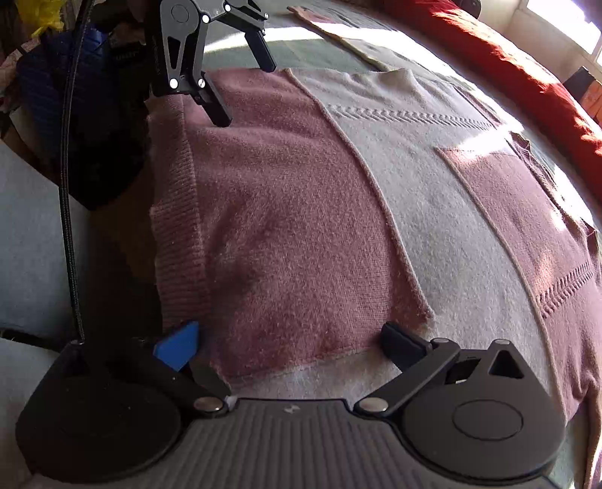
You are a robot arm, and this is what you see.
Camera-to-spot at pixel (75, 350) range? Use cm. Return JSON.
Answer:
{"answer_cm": 6.8}
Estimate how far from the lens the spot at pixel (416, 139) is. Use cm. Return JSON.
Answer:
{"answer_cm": 23.8}
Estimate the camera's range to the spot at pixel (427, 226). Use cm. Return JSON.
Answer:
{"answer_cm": 18.2}
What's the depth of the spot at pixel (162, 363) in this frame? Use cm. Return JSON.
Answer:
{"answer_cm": 7.3}
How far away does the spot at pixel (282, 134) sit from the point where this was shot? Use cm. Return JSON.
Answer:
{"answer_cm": 21.5}
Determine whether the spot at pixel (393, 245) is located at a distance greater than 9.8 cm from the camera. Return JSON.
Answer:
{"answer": true}
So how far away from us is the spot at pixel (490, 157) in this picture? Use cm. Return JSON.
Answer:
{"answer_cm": 25.1}
